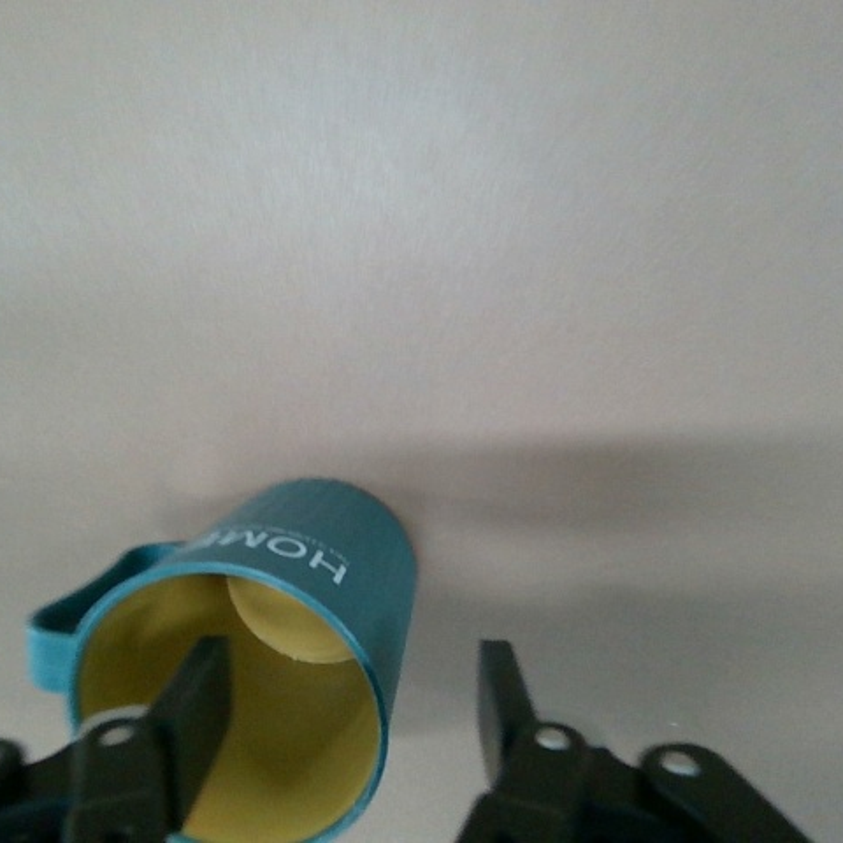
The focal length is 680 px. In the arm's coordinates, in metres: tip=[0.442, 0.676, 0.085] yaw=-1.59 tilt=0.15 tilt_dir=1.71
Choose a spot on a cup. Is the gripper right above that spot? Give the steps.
Cup: at (248, 677)
Spot straight below the gripper: (366, 651)
Gap right in the picture ≈ -0.051 m
Gap up in the picture ≈ -0.037 m
Picture right, in the arm's axes = (cos(yaw), sin(yaw)) = (cos(-1.59), sin(-1.59)) = (-0.019, -1.000)
Picture up, in the arm's axes = (-sin(yaw), cos(yaw)) = (1.000, -0.019)
Move = gap right × picture right + gap up × picture up = -0.051 × (-0.019, -1.000) + (-0.037) × (1.000, -0.019) = (-0.036, 0.052) m
New position = tip + move = (0.442, 0.676) + (-0.036, 0.052) = (0.406, 0.728) m
Length of the move = √((-0.036)² + 0.052²) = 0.063 m
Lined up (within 0.02 m)? 0.063 ≥ 0.02, so no
